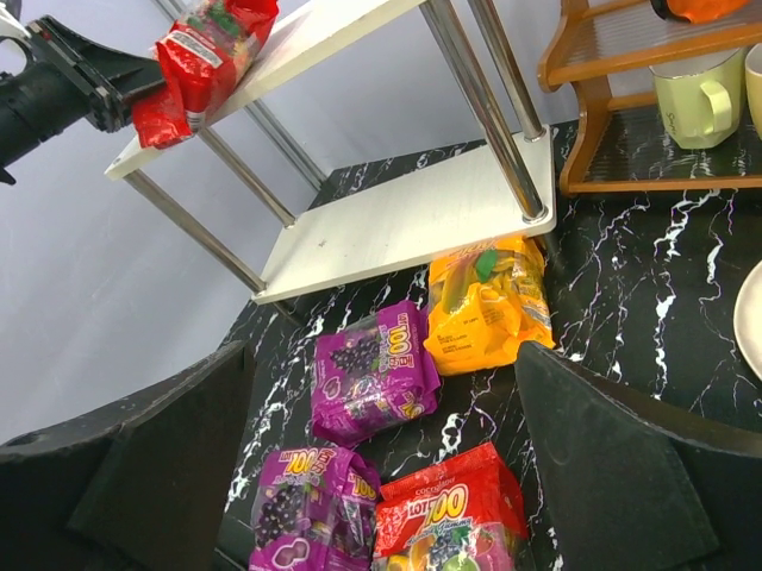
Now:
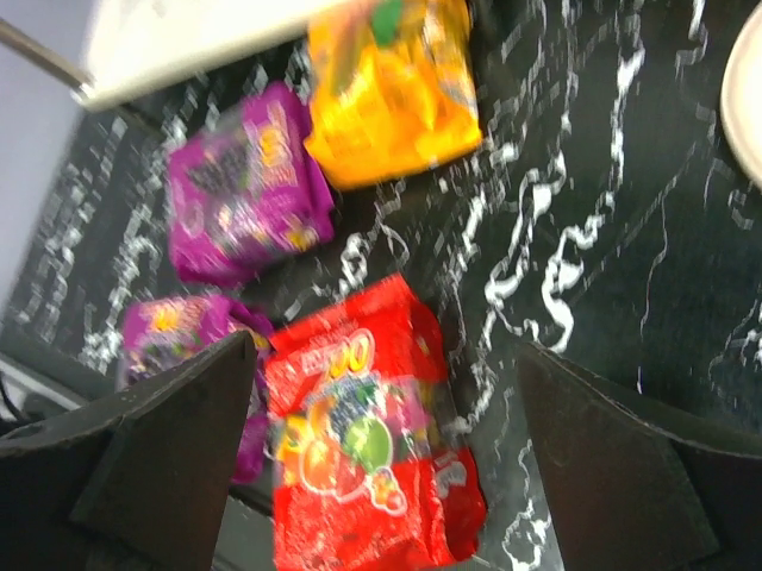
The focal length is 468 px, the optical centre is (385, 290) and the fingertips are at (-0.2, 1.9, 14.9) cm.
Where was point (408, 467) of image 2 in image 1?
out of view
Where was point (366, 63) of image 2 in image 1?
[470, 289]
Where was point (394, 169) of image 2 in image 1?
[488, 365]
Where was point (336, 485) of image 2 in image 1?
out of view
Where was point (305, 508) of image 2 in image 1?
out of view
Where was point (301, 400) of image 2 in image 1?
[405, 542]
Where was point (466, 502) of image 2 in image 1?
out of view
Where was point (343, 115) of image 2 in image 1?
[451, 323]
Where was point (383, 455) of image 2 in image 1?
out of view
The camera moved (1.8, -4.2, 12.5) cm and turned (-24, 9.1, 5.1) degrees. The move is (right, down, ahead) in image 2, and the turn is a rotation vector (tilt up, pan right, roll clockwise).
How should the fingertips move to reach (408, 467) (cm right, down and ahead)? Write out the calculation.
Match in image 1: out of view, so can't triangulate
Estimated depth ≈ 27.4 cm
Right of the camera = (x − centre x) × depth ÷ focal length = (408 − 385) × 27.4 ÷ 468 = 1.3 cm
Down from the camera = (y − centre y) × depth ÷ focal length = (467 − 290) × 27.4 ÷ 468 = 10.4 cm
Offset = (right, down, depth) − fingertips = (1.3, 10.4, 27.4) − (-0.2, 1.9, 14.9) = (1.5, 8.5, 12.5) cm
If I closed now, would that point be between the fingertips? no
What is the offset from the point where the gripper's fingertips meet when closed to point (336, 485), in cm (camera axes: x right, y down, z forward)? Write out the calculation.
Match in image 1: out of view, so can't triangulate
Estimated depth ≈ 30.0 cm
Right of the camera = (x − centre x) × depth ÷ focal length = (336 − 385) × 30.0 ÷ 468 = -3.1 cm
Down from the camera = (y − centre y) × depth ÷ focal length = (485 − 290) × 30.0 ÷ 468 = 12.5 cm
Offset = (right, down, depth) − fingertips = (-3.1, 12.5, 30.0) − (-0.2, 1.9, 14.9) = (-2.9, 10.6, 15.1) cm
If I closed now, would that point be between the fingertips? no
